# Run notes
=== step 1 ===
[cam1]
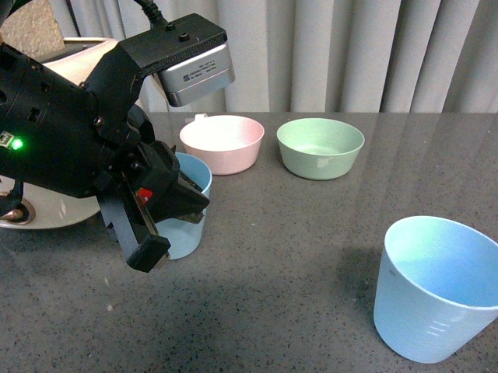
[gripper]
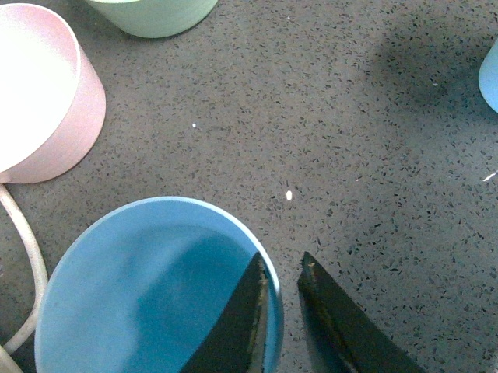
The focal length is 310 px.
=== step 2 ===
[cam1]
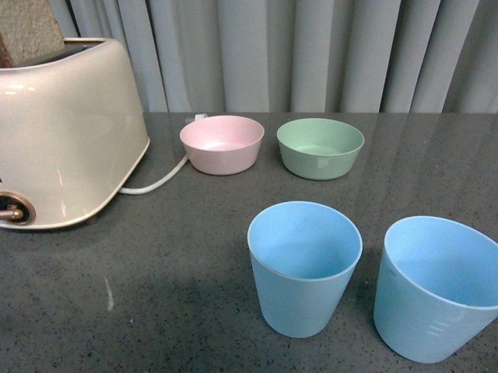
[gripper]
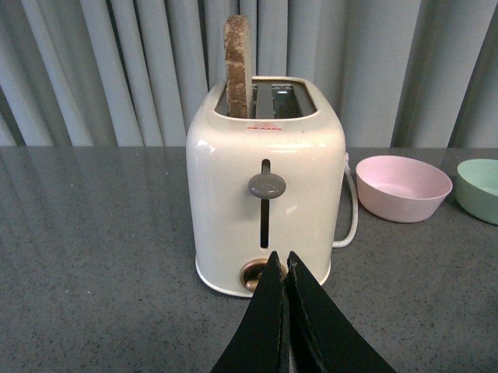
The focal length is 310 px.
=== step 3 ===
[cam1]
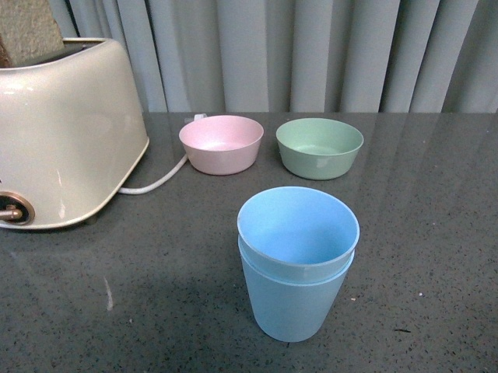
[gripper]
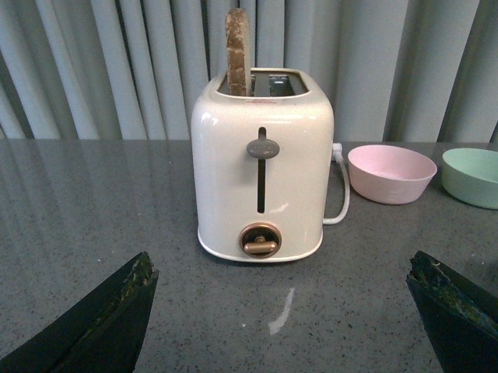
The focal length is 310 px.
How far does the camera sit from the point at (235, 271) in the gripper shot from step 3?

31.5 cm or so.

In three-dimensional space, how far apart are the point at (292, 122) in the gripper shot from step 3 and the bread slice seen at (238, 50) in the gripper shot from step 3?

It comes to 11.2 cm.

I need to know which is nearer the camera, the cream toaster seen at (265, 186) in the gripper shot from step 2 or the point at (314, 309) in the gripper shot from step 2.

The point at (314, 309) in the gripper shot from step 2 is nearer the lens.

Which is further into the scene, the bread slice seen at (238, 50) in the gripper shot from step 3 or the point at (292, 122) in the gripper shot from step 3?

My answer is the bread slice seen at (238, 50) in the gripper shot from step 3.

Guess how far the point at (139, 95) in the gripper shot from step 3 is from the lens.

Depth: 61.5 cm.

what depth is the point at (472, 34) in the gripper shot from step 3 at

Somewhere near 53.8 cm.

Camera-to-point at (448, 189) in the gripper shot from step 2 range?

38.2 cm, roughly.

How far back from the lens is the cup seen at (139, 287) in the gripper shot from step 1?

Depth: 14.7 cm.

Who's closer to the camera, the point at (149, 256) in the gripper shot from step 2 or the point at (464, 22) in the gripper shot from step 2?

The nearer one is the point at (149, 256) in the gripper shot from step 2.

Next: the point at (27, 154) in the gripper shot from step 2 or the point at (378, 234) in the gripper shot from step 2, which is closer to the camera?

It looks like the point at (378, 234) in the gripper shot from step 2 is nearer.

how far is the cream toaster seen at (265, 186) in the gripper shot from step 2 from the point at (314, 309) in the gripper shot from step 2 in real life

Around 12.8 cm, point to point.

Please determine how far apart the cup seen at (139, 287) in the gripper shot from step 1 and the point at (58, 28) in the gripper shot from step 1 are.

Roughly 17.2 cm.

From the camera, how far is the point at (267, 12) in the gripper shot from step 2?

I'd say 47.3 cm.

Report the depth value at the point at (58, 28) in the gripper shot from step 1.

Around 19.6 cm.

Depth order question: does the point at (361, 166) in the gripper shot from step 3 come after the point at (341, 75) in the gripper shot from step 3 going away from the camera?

no

